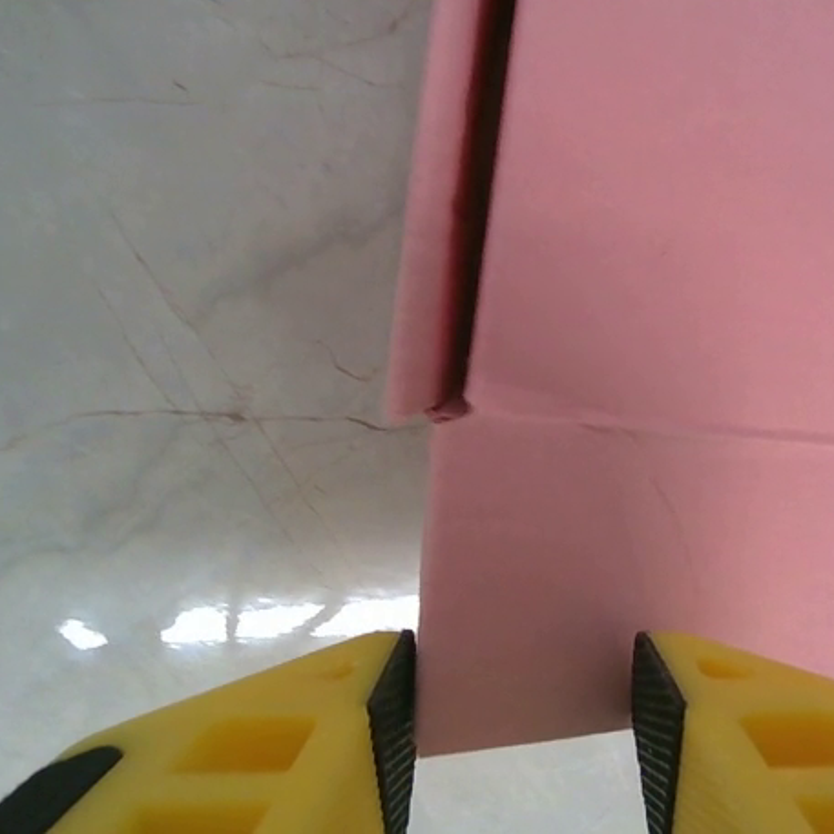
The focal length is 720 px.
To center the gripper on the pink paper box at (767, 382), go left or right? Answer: right
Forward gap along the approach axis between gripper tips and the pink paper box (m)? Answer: 0.026
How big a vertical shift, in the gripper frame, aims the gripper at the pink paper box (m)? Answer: up by 0.029
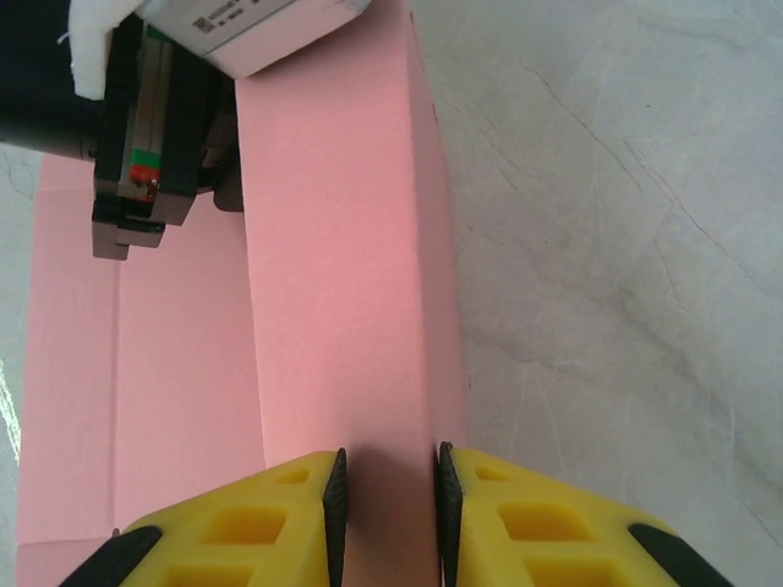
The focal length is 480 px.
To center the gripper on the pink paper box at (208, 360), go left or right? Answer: left
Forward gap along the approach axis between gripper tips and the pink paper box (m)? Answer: 0.096
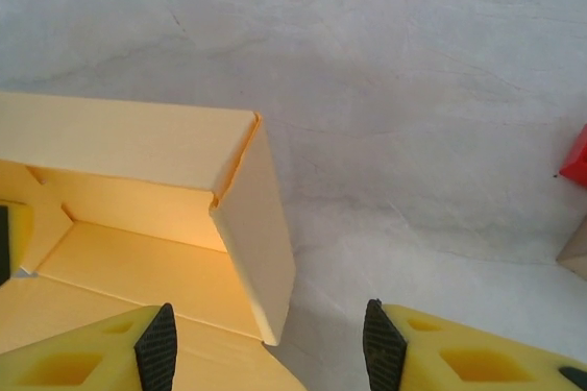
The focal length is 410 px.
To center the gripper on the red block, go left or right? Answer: right
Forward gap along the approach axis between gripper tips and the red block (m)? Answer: 0.107
